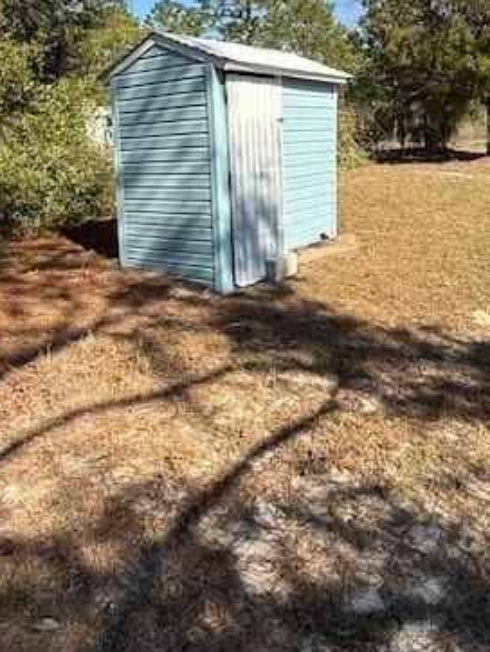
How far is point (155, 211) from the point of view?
5327mm

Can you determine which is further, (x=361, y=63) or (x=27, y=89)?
(x=361, y=63)

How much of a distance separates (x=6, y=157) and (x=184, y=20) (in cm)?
1072

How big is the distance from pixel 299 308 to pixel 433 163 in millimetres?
11977

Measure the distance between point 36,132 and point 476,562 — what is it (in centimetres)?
594

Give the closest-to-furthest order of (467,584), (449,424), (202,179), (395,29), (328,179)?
(467,584) < (449,424) < (202,179) < (328,179) < (395,29)

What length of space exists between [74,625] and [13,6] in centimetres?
875

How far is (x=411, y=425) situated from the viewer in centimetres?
293

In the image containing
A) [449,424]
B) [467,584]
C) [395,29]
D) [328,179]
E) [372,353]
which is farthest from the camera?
[395,29]

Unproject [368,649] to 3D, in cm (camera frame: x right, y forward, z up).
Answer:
(32, 181, -81)

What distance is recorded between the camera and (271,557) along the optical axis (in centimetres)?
215

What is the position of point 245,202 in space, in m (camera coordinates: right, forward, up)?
(0.01, 5.08, 0.97)

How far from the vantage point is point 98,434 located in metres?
2.86

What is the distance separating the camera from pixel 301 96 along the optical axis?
227 inches

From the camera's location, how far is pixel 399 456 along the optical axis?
8.83ft

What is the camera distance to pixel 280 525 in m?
2.30

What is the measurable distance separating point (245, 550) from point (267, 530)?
118mm

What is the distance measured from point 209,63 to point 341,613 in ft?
12.3

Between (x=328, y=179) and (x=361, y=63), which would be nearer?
(x=328, y=179)

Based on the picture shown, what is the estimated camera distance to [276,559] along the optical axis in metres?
2.15

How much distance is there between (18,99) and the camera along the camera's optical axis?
6.84 m

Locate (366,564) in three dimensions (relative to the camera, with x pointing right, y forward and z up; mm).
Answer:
(371, 2117, -708)
